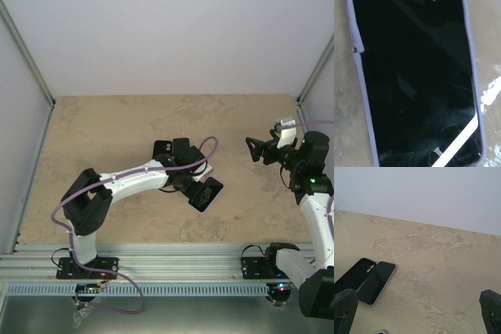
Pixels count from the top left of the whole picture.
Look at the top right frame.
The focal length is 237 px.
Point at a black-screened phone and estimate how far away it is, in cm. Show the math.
Location: (415, 43)
Opposite edges: (357, 69), (474, 52)
Apparent span = sqrt((474 - 357)**2 + (69 - 52)**2) = 118 px
Actual span ~ 7.6 cm
Depth = focal length * actual span / apparent span = 237 * 7.6 / 118 = 15.3 cm
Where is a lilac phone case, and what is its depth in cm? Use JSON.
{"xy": [469, 24], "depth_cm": 15.4}
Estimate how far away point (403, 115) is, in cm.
14.9
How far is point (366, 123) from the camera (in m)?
0.156
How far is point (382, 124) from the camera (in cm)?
14.6
